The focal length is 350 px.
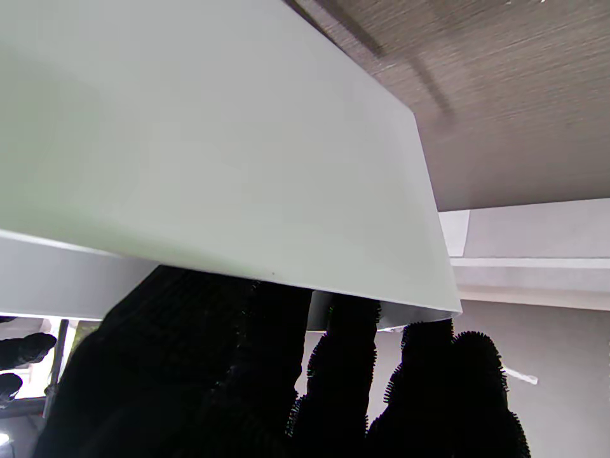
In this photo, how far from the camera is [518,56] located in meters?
0.164

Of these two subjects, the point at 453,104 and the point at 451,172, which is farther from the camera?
the point at 451,172

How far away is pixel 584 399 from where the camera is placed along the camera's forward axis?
26.1cm

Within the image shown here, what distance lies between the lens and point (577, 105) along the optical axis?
19.1cm

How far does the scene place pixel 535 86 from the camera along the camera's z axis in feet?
0.595

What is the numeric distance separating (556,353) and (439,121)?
0.225 meters

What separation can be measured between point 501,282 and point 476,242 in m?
0.052

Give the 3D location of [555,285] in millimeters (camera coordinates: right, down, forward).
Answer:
(227, 51, 305)

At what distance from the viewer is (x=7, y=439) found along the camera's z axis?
3.142 m

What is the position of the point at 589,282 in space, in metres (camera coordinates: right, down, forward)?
(0.246, 0.046, 0.289)

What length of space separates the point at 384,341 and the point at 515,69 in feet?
1.006

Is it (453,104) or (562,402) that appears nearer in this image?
(453,104)

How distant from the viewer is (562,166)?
10.29 inches

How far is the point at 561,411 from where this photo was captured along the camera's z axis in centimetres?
26.8

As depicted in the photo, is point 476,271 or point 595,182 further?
point 476,271

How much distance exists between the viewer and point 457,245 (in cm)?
38.5

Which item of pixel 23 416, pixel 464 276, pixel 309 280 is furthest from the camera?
pixel 23 416

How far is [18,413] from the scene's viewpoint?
10.870ft

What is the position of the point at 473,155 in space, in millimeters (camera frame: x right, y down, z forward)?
(131, -56, 267)

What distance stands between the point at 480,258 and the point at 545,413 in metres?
0.150

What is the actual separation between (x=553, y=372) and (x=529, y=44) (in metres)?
0.263

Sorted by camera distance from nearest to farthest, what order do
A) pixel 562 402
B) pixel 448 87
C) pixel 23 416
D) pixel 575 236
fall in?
pixel 448 87, pixel 562 402, pixel 575 236, pixel 23 416

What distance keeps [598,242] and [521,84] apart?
0.206 m
